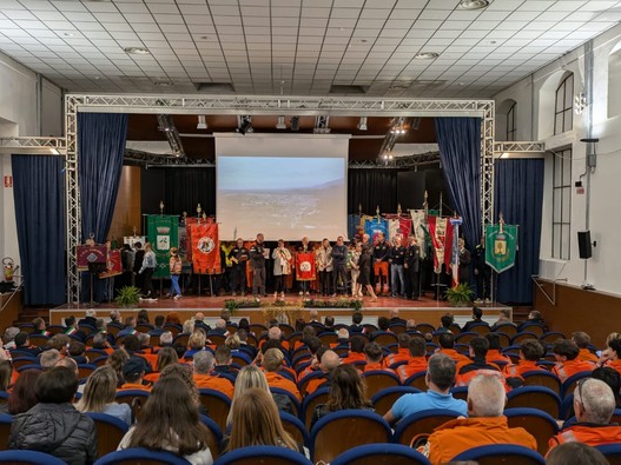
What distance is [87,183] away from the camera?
1389 centimetres

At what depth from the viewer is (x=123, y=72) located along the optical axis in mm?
15436

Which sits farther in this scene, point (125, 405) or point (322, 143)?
point (322, 143)

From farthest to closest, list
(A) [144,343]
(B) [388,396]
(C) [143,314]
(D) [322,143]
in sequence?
(D) [322,143]
(C) [143,314]
(A) [144,343]
(B) [388,396]

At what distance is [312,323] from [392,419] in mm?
5723

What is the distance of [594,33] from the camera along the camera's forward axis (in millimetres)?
11868

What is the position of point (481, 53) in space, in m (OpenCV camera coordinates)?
(3.76, -3.95, 13.32)

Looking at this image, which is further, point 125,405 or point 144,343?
point 144,343

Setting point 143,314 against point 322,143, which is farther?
point 322,143

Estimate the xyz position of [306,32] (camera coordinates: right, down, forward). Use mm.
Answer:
(-69, -3916, 11861)

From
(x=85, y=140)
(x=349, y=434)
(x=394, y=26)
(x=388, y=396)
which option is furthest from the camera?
(x=85, y=140)

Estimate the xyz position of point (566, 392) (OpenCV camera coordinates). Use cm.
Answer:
(218, 137, 515)

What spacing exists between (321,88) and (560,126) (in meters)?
6.53

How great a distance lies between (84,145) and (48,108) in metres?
3.31

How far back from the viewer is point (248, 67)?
14966 millimetres

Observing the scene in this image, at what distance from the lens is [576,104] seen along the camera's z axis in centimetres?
1243

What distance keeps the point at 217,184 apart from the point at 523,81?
8.48m

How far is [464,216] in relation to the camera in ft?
47.1

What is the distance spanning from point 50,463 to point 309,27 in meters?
10.4

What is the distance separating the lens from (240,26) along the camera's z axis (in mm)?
11564

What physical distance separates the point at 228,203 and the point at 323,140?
10.1ft

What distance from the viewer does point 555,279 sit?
13720 millimetres

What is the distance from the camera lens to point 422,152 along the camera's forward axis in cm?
2080
